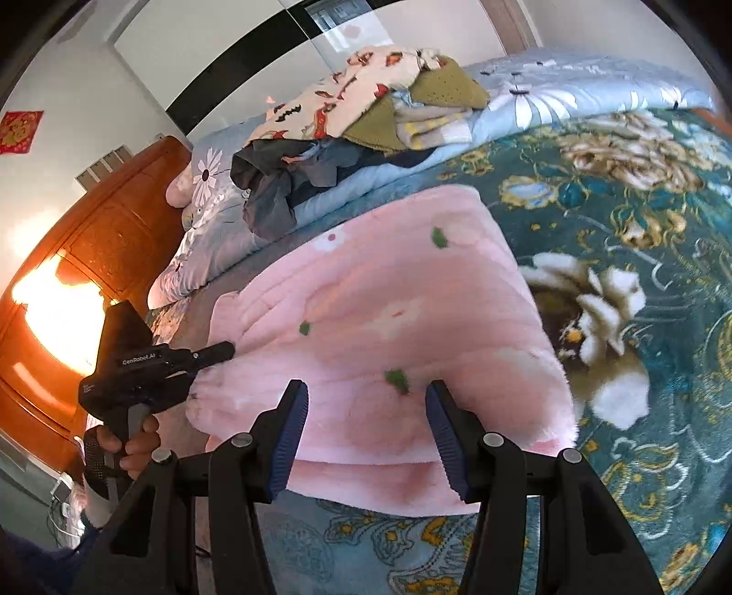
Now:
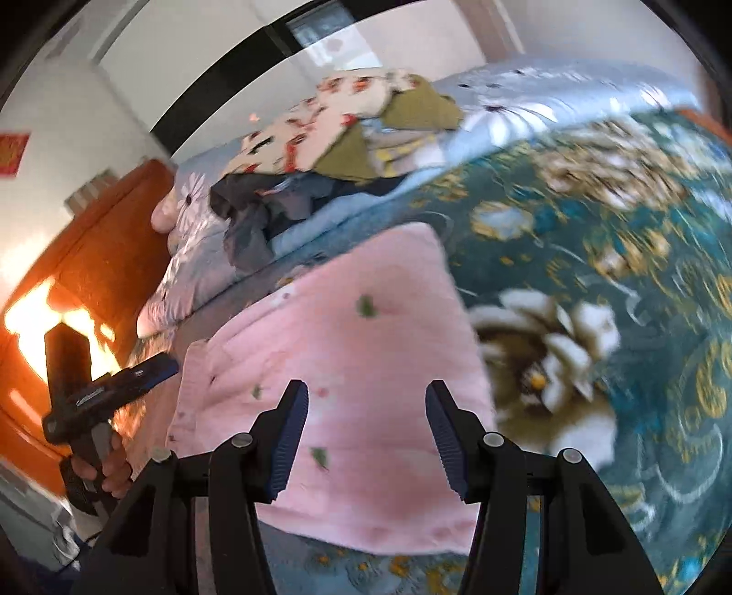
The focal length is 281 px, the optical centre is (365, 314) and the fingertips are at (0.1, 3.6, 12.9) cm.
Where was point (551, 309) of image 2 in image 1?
[582, 272]
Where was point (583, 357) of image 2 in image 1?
[615, 316]
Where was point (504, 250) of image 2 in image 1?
[533, 218]
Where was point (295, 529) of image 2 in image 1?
[317, 492]
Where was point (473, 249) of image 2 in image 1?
[503, 216]
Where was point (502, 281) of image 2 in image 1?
[533, 245]
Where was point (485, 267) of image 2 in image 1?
[516, 232]
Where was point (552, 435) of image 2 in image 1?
[590, 386]
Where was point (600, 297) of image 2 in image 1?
[629, 265]
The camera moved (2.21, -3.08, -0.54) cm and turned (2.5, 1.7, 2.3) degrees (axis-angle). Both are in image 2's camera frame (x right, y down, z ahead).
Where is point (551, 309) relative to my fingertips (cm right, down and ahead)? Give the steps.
In image 1: (582, 272)
Lens distortion: too large to triangulate
Estimated depth ~ 19.5 cm
Right of the camera ~ 15.3 cm
Down from the camera ~ -0.4 cm
From the fingertips = (right, down, depth) - fingertips = (15.3, -0.4, 19.5) - (0.1, 3.6, 12.9) = (15.2, -4.0, 6.6) cm
Would closing now pinch that exact spot? no
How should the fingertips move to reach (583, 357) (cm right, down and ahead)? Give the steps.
In image 1: (615, 316)
Lens distortion: too large to triangulate
Estimated depth ~ 15.8 cm
Right of the camera ~ 16.0 cm
Down from the camera ~ 3.1 cm
From the fingertips = (right, down, depth) - fingertips = (16.0, 3.1, 15.8) - (0.1, 3.6, 12.9) = (15.9, -0.5, 2.9) cm
Would closing now pinch that exact spot? no
